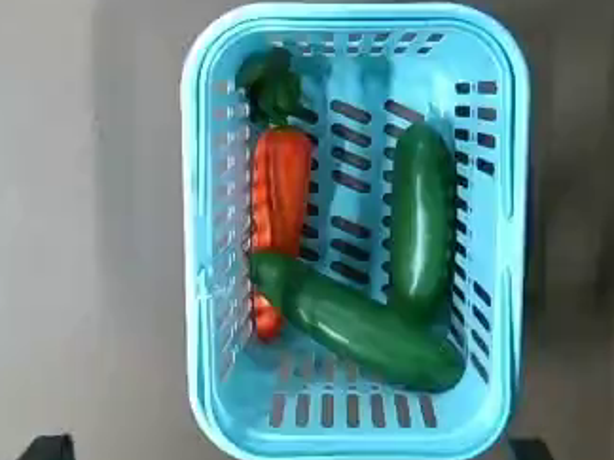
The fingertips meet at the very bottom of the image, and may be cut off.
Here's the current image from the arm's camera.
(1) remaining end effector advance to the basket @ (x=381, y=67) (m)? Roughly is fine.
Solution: About 0.42 metres along the axis.
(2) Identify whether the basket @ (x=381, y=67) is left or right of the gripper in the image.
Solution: Right.
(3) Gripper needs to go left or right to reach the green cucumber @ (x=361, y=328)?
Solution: Right!
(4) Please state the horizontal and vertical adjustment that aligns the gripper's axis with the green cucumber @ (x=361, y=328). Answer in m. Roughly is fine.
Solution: Shift 0.02 metres to the right and 0.08 metres down.
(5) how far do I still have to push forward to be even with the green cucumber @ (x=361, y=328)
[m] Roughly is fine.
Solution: About 0.34 metres along the axis.
